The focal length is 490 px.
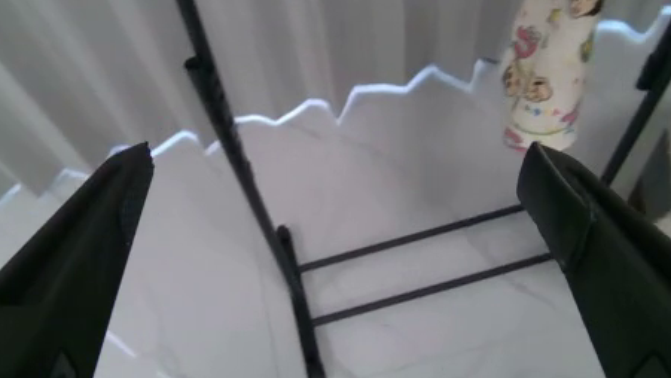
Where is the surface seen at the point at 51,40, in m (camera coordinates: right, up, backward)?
(-0.705, 0.367, -1.127)

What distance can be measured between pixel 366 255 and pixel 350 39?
0.628 meters

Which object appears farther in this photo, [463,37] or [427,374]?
[463,37]

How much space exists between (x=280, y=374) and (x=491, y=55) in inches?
45.01

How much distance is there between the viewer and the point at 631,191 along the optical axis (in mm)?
1195

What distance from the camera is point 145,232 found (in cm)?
133.5

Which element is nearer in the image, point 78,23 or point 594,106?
point 78,23

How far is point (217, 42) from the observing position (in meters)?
1.288

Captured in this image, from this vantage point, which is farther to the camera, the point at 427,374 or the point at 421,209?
the point at 421,209

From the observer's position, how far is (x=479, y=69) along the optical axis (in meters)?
1.568

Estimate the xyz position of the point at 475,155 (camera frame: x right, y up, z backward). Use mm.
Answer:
(395, 95, -1398)

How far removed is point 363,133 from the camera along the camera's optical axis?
1.490 m

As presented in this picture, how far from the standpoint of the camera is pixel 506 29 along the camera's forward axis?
1.468 metres

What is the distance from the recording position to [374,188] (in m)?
1.368

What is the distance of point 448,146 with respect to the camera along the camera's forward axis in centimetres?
142.9

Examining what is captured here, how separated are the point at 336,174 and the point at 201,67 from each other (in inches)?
34.09

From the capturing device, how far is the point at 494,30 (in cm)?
147.0

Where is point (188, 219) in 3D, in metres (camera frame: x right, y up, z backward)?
(-0.423, -0.089, -1.361)

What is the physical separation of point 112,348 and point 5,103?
70.8 centimetres

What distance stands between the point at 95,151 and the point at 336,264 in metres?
0.835

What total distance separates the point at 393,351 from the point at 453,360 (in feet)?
0.422
